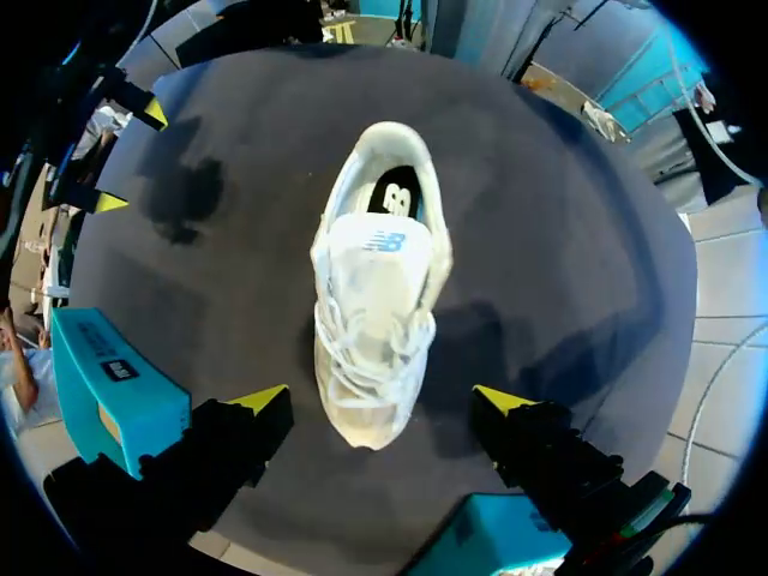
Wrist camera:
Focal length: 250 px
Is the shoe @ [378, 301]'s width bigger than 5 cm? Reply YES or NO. YES
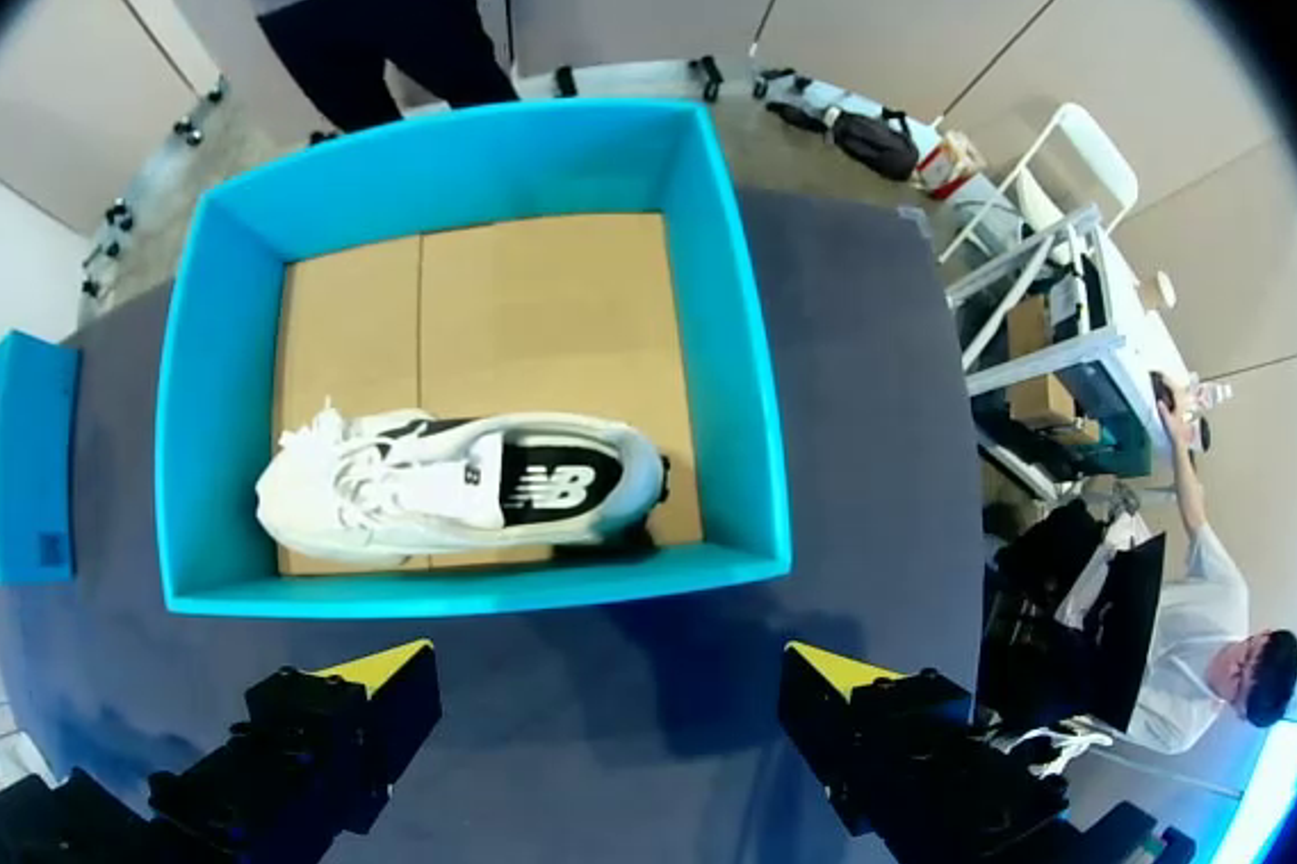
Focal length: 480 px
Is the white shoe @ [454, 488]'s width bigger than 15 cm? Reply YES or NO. NO
